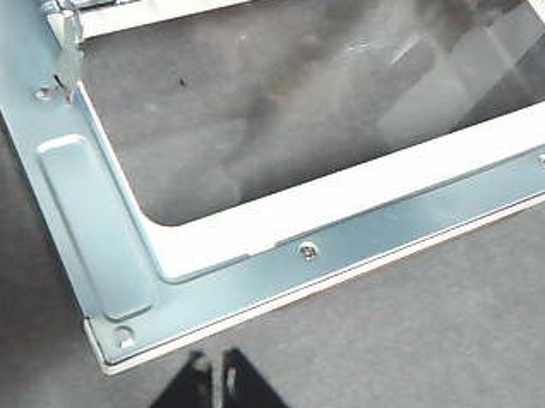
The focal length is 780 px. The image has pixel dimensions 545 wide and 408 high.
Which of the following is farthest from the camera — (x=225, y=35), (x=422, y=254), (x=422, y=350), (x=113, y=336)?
(x=225, y=35)

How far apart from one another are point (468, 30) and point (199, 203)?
7.45 inches

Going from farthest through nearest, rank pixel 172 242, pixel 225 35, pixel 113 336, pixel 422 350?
pixel 225 35, pixel 422 350, pixel 172 242, pixel 113 336

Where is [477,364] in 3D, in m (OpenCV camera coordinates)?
(0.085, 0.067, 0.334)

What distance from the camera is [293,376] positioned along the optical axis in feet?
1.009

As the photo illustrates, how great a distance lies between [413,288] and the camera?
341 mm

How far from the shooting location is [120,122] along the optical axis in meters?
0.335

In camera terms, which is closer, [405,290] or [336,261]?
[336,261]

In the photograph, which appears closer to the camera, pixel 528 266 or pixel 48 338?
pixel 48 338

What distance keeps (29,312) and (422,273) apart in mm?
167

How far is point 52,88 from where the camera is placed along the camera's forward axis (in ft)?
0.940

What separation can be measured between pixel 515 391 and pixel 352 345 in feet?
0.236

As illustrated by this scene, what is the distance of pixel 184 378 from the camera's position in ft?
0.353

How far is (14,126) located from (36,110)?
0.010 meters

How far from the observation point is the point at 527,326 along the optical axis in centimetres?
35.0

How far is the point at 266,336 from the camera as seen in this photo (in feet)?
1.023

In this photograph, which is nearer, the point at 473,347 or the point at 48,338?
the point at 48,338

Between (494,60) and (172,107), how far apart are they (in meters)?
0.179

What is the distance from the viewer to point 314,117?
367mm

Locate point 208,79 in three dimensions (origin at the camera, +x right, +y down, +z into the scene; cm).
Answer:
(-3.0, -5.8, 35.9)

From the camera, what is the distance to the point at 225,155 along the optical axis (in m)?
0.343

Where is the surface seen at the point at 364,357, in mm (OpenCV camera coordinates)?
(37, 62, 320)

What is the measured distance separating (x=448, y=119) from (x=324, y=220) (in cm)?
12.6
